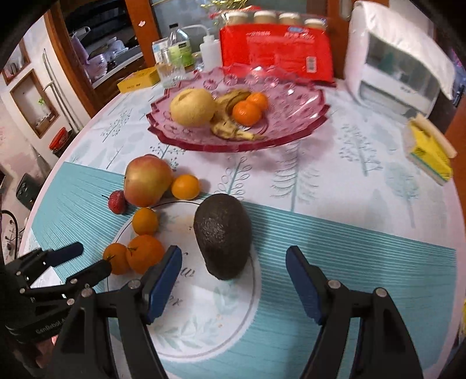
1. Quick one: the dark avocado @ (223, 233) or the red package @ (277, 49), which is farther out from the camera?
The red package
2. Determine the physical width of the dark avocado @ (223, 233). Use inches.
Approx. 2.0 inches
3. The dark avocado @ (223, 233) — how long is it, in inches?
Approx. 3.2 inches
